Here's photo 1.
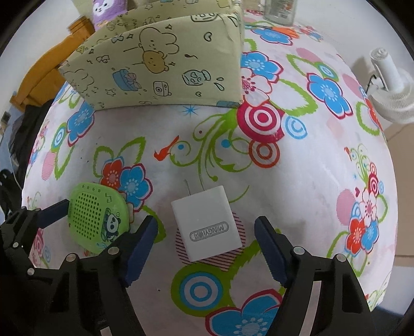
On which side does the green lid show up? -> Left
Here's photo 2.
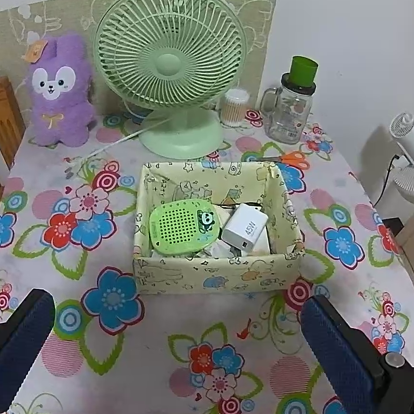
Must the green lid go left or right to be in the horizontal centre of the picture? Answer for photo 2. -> Left
